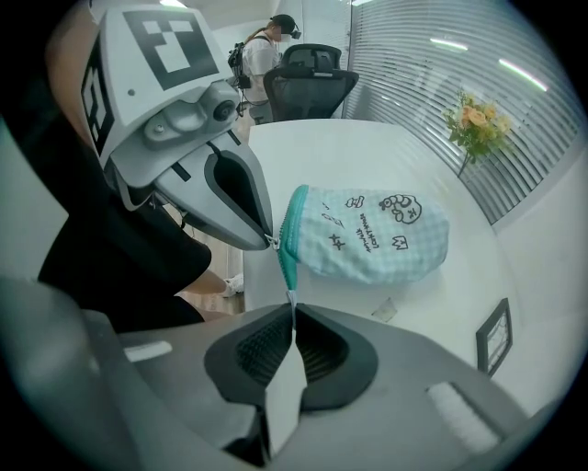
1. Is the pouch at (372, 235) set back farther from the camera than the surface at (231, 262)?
No.
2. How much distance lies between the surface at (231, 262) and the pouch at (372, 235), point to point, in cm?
107.2 cm.
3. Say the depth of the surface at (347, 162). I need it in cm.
27.0 cm.
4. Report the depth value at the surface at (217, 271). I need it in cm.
99.6 cm.
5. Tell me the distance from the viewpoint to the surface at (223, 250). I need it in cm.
106.8 cm.
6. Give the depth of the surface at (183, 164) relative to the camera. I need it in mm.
70 mm.
